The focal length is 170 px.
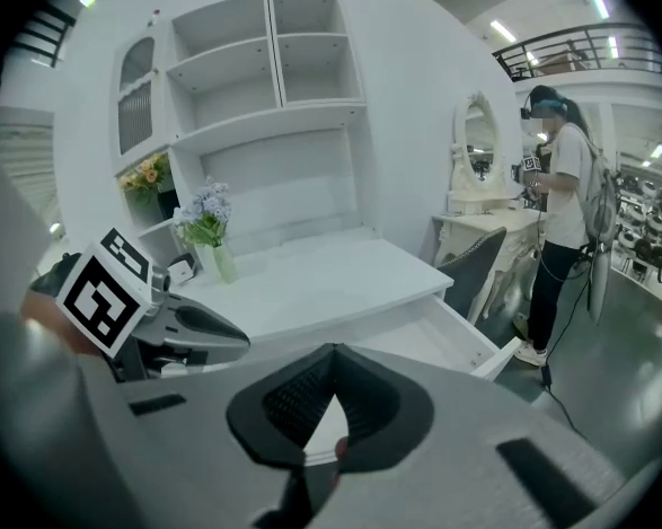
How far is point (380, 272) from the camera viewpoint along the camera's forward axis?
446mm

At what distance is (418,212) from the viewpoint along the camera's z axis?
3.078ft

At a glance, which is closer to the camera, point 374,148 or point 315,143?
point 374,148

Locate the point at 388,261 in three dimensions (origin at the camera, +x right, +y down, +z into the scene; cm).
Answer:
(17.5, -1.0, 49.8)

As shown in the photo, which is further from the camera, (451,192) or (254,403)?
(451,192)

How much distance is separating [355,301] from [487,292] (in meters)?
0.914

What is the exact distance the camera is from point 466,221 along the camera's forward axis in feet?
2.481

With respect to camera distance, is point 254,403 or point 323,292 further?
point 323,292

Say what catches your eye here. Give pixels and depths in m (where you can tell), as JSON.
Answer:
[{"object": "drawer", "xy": [422, 340], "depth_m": 0.372}, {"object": "person", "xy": [557, 203]}]

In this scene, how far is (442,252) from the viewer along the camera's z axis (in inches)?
38.86

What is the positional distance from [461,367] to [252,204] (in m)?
0.952

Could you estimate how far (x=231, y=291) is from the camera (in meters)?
0.467

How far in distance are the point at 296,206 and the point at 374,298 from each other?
61.9 centimetres

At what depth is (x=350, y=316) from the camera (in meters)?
0.325

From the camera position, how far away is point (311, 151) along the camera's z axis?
0.698m

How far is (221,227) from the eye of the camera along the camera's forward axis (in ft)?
1.404

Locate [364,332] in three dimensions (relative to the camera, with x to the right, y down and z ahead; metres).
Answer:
(0.090, 0.182, 0.433)

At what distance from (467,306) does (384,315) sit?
2.049 ft
